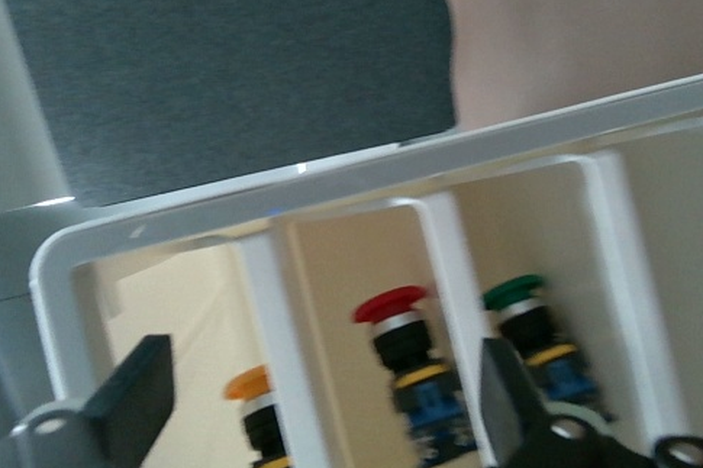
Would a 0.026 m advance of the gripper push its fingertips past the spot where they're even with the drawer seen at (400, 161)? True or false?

False.

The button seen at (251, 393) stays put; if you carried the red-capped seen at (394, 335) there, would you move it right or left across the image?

left

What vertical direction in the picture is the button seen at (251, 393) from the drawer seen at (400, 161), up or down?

down

